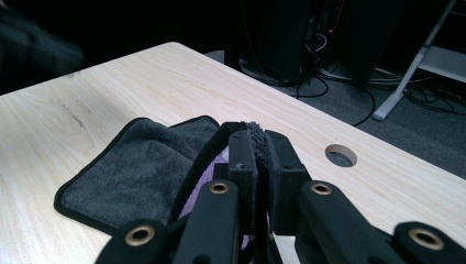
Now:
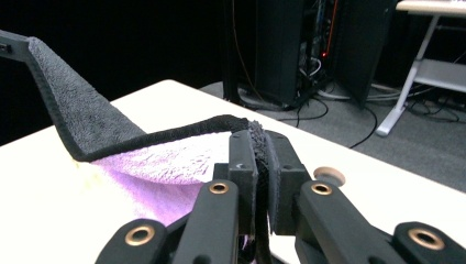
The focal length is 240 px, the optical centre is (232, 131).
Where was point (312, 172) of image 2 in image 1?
[322, 150]
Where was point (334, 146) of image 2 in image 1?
[345, 126]
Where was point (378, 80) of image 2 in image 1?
[381, 64]
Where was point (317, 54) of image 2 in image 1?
[323, 30]
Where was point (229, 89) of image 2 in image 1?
[230, 59]
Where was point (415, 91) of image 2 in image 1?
[416, 78]
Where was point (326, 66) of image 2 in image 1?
[332, 44]
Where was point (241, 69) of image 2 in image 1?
[244, 39]
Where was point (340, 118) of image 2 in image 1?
[339, 98]
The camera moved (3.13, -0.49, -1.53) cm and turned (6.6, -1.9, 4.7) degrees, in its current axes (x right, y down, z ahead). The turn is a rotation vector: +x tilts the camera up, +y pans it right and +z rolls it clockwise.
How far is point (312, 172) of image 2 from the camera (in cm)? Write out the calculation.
Match in image 1: (322, 150)
Lens distortion: small
With the camera's turn undone = (322, 150) rotated by (-6.6, 1.9, -4.7) degrees = (335, 171)
Disparity in x = 335 - 312 = 23 px
Pixels from centre = 335 - 232 = 103 px
Depth = (focal length × move right - pixels from centre × move ahead) / disparity = (240 × 3.13 - 103 × (-1.53)) / 23 = (751.2 - (-157.59)) / 23 = 908.79 / 23 = 39.5 cm
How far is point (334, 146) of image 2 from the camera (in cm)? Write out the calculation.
Match in image 1: (345, 126)
Lens distortion: small
With the camera's turn undone = (345, 126) rotated by (-6.6, 1.9, -4.7) degrees = (355, 144)
Disparity in x = 355 - 334 = 21 px
Pixels from centre = 355 - 232 = 123 px
Depth = (focal length × move right - pixels from centre × move ahead) / disparity = (240 × 3.13 - 123 × (-1.53)) / 21 = (751.2 - (-188.19)) / 21 = 939.39 / 21 = 44.7 cm
